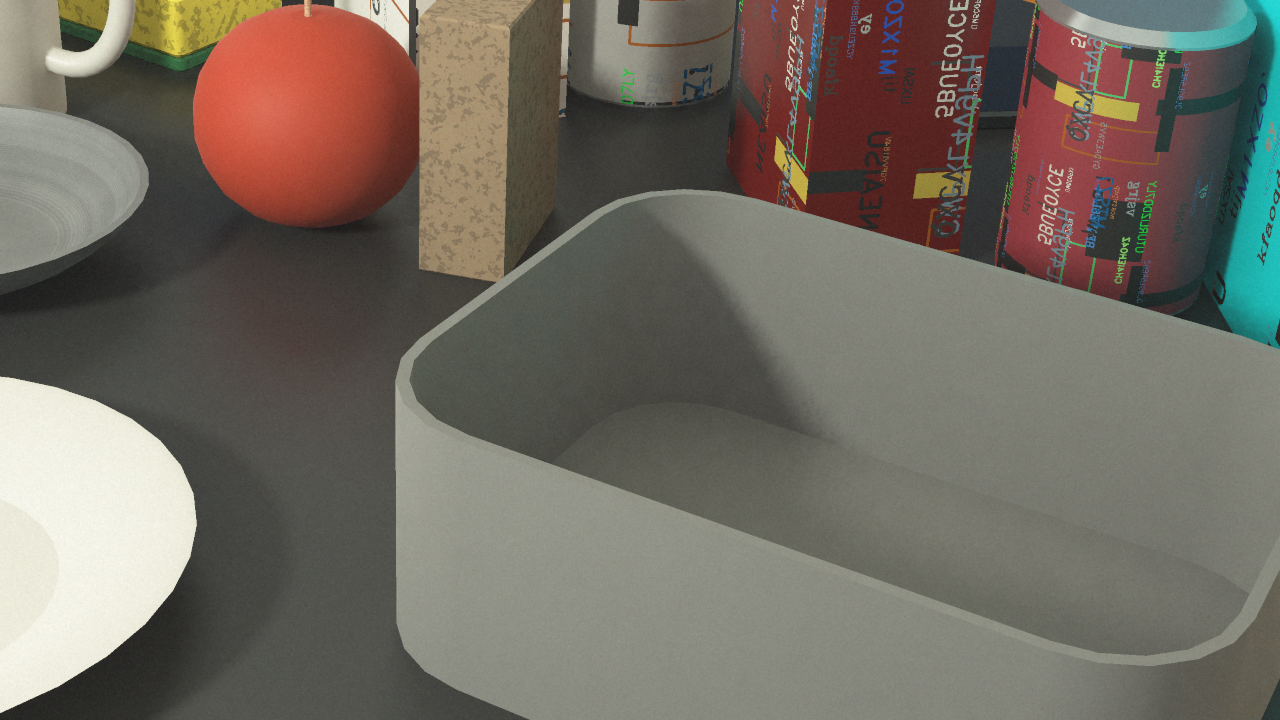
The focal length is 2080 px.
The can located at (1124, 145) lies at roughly 69.4 cm from the camera.
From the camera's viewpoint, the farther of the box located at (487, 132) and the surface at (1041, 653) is the box located at (487, 132).
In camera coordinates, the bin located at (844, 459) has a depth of 64.2 cm.
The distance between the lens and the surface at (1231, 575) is 59.6 cm.
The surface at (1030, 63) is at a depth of 71.4 cm.
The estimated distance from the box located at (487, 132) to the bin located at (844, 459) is 17.0 cm.
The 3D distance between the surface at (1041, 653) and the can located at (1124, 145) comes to 29.2 cm.
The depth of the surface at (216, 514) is 60.3 cm.
